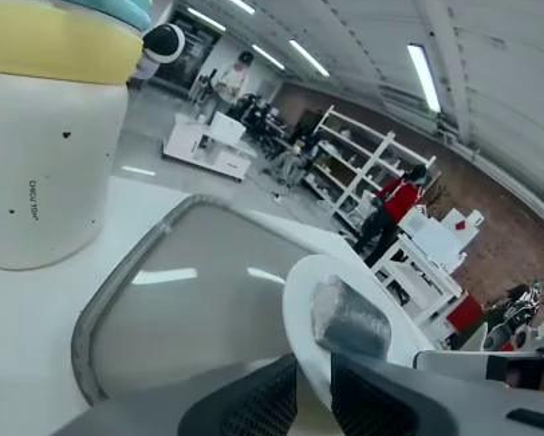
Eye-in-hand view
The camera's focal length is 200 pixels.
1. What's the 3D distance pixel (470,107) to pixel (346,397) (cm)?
379.8 cm.
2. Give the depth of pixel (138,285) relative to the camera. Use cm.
12.4 cm.
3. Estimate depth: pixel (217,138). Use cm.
230.5 cm.
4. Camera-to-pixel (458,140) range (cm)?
257.6 cm.
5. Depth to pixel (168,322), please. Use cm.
11.3 cm.
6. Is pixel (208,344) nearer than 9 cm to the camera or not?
No.
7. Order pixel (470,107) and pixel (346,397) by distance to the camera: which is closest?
Pixel (346,397).
